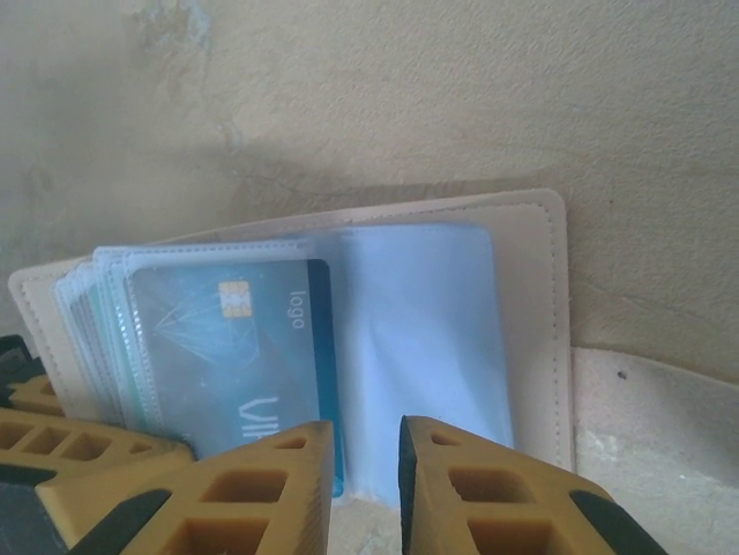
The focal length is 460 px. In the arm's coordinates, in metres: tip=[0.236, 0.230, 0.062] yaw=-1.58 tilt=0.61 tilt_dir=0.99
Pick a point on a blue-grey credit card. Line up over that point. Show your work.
Blue-grey credit card: pixel (232, 348)
Going straight down, the gripper lands at: (448, 372)
Error right in the image ≈ -0.052 m
Error up in the image ≈ 0.009 m
Image right, in the arm's axes = (cos(yaw), sin(yaw)) = (cos(-1.58), sin(-1.58)) = (-0.009, -1.000)
Image up, in the arm's axes = (-sin(yaw), cos(yaw)) = (1.000, -0.009)
Move = error right × image right + error up × image up = -0.052 × (-0.009, -1.000) + 0.009 × (1.000, -0.009) = (0.009, 0.052) m
Goal = tip + move = (0.236, 0.230) + (0.009, 0.052) = (0.245, 0.282) m
Distance to move = √(0.009² + 0.052²) = 0.053 m
Already lined up (within 0.02 m)? 0.053 ≥ 0.02, so no
